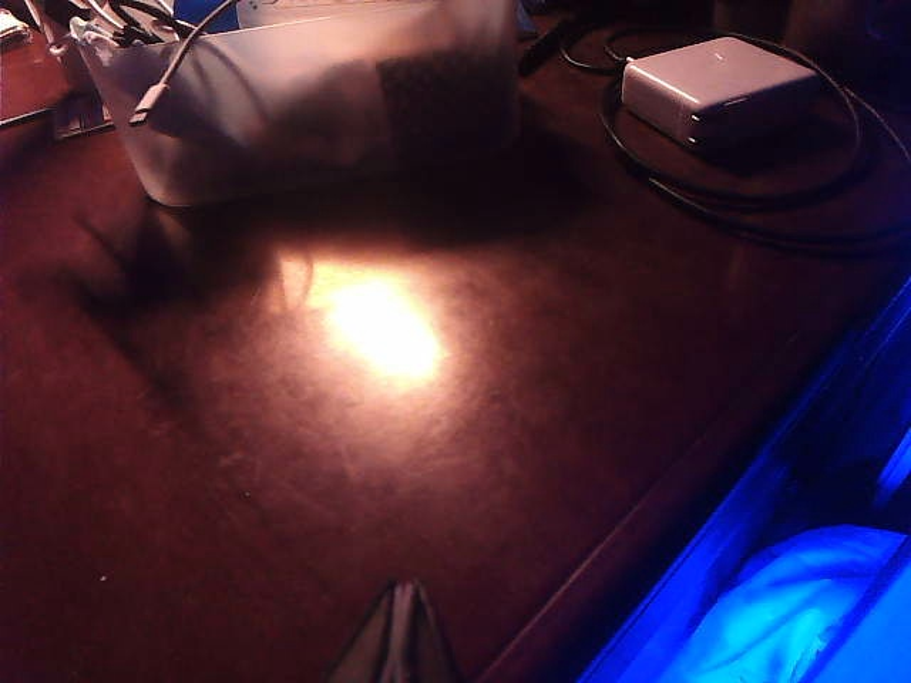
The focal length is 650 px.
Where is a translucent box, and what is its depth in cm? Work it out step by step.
Pixel: (406, 84)
Edges: (117, 126), (514, 75)
Span in pixels = sqrt((514 - 117)**2 + (126 - 75)**2) = 400 px
Physical span ~ 21.1 cm
Depth = focal length * physical span / span in pixels = 650 * 21.1 / 400 = 34.3 cm
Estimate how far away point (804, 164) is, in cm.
33.6
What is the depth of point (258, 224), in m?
0.34
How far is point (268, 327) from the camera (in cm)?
27.5
